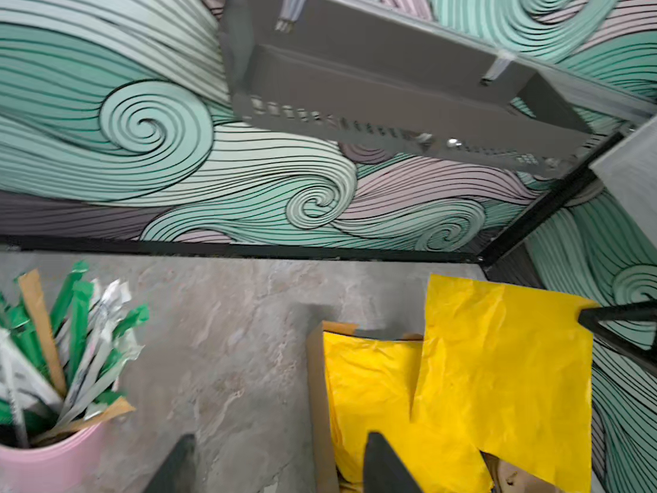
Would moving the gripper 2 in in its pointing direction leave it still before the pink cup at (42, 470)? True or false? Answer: True.
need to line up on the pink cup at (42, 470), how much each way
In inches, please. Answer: 7.8 left, 9.3 down
